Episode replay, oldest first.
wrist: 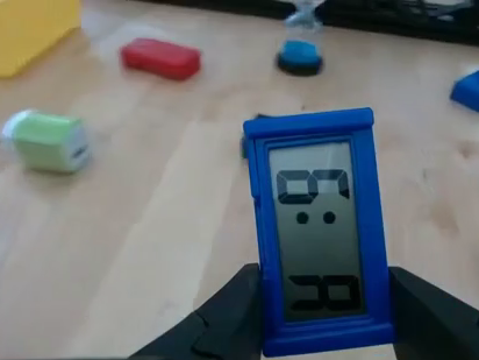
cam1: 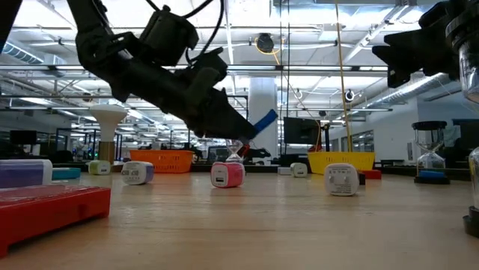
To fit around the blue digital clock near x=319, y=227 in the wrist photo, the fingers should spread 0.033 m.
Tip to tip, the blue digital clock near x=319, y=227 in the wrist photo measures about 0.061 m.
